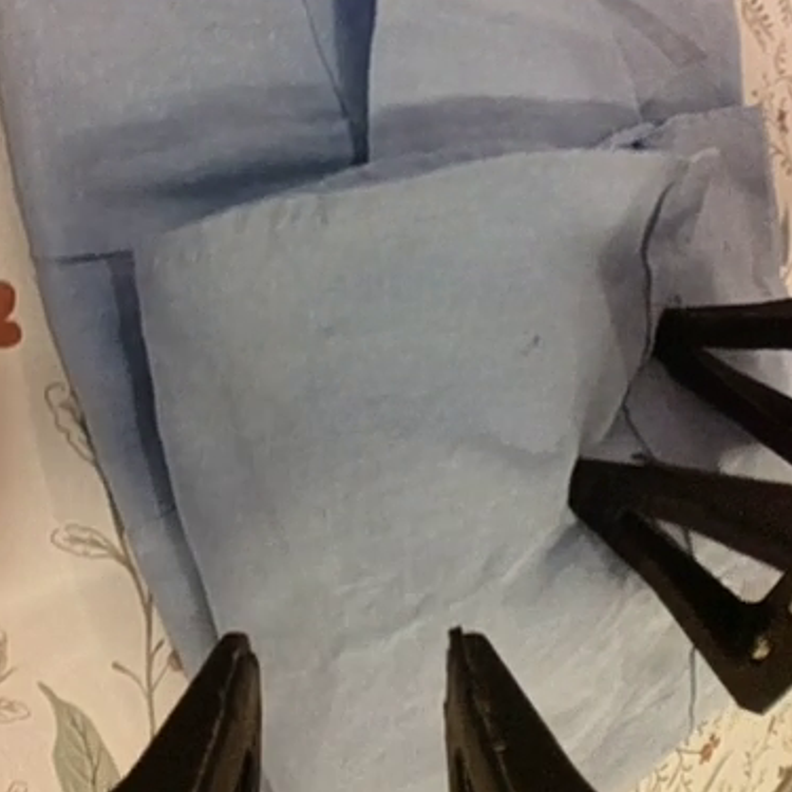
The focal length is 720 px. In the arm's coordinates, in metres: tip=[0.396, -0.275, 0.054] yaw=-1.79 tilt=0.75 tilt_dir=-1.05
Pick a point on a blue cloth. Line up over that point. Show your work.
Blue cloth: pixel (372, 5)
Spot straight below the gripper: (247, 591)
Gap right in the picture ~ 0.034 m
Gap up in the picture ~ 0.118 m
Picture right, in the arm's axes = (cos(yaw), sin(yaw)) = (cos(-1.79), sin(-1.79)) = (-0.217, -0.976)
Picture up, in the arm's axes = (-sin(yaw), cos(yaw)) = (0.976, -0.217)
Move = gap right * picture right + gap up * picture up = 0.034 * (-0.217, -0.976) + 0.118 * (0.976, -0.217) = (0.108, -0.059) m
Target = tip + move = (0.396, -0.275) + (0.108, -0.059) = (0.504, -0.334) m
Distance to move = sqrt(0.108**2 + (-0.059)**2) = 0.123 m
Lined up before the move (within 0.02 m)? 0.123 >= 0.02, so no
